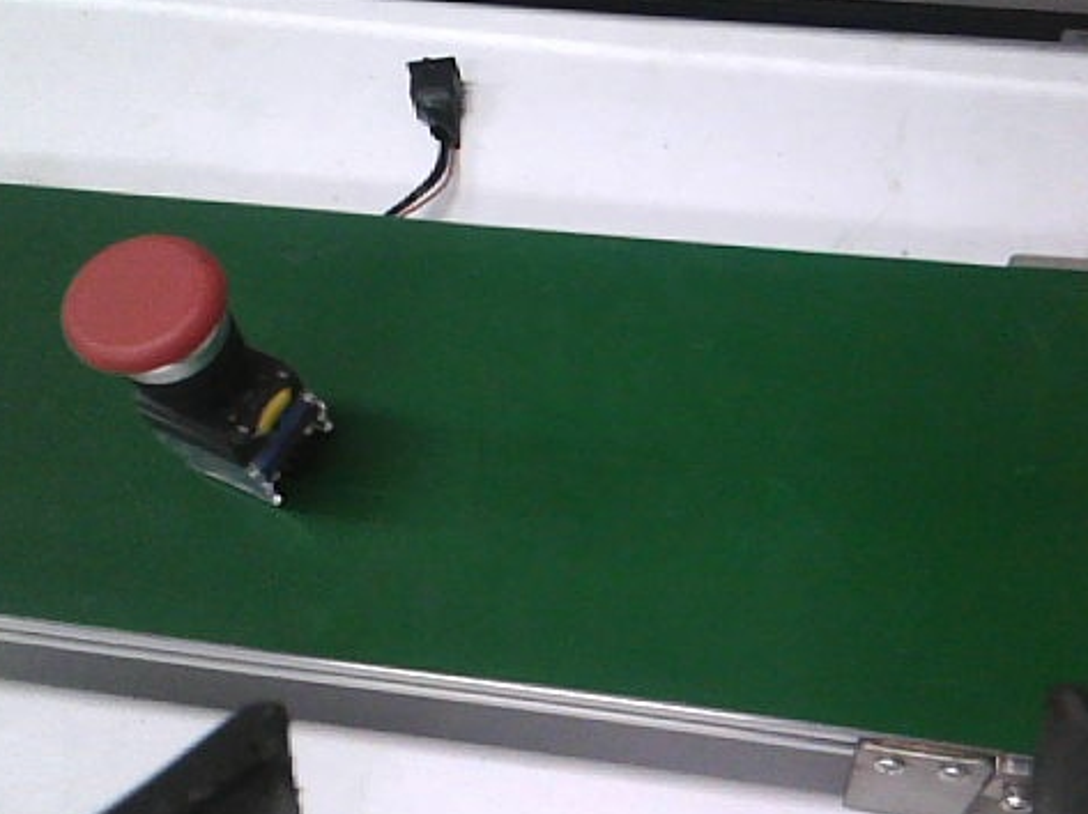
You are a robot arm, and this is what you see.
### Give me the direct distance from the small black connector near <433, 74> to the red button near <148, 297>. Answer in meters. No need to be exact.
Around 0.25 m.

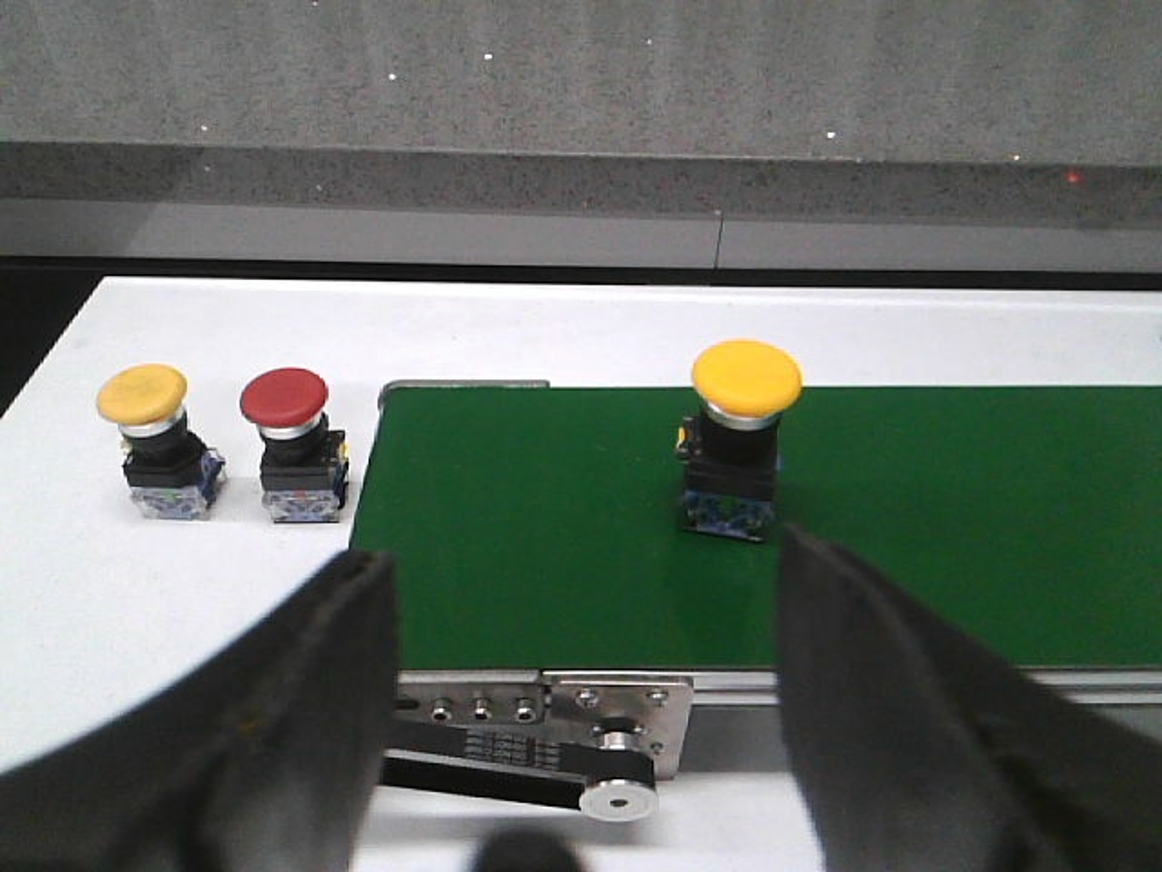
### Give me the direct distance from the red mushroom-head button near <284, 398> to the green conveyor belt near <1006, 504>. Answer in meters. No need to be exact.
Around 0.31 m.

